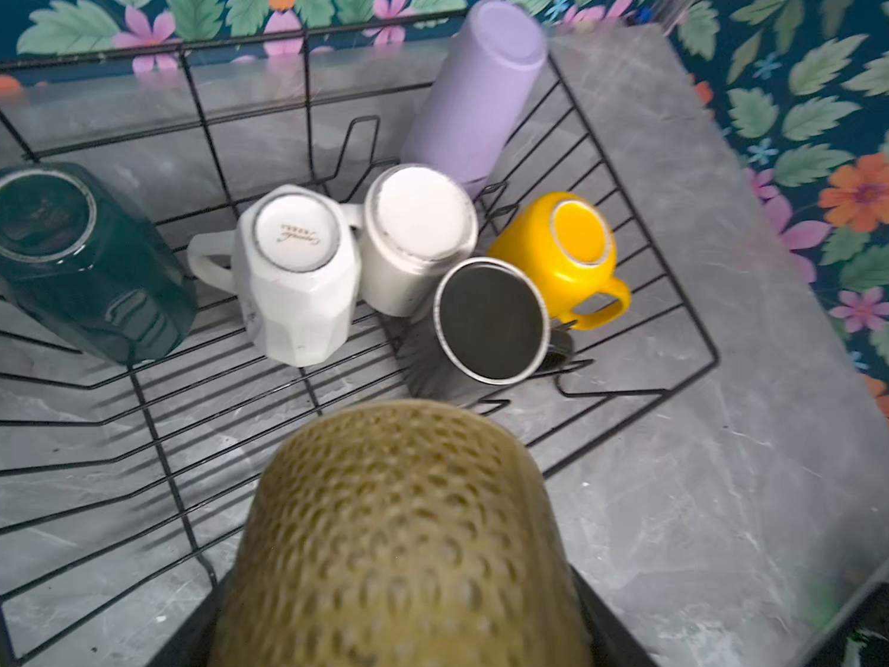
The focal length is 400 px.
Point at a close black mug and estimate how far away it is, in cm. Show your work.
Pixel: (482, 342)
Endpoints: (451, 268), (500, 389)
Size in the image = √((500 - 451)² + (389 - 268)²) = 131 px
Real size ≈ 7.7 cm
Depth = focal length · real size / size in the image = 400 · 7.7 / 131 = 23.5 cm
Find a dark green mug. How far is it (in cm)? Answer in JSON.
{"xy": [79, 260], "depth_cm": 18.9}
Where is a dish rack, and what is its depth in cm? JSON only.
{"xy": [106, 463], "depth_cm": 28.2}
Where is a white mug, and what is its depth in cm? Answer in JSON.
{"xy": [292, 275], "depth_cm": 20.8}
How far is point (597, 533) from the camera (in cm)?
36.8
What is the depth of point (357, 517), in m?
0.062
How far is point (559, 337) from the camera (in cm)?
27.9
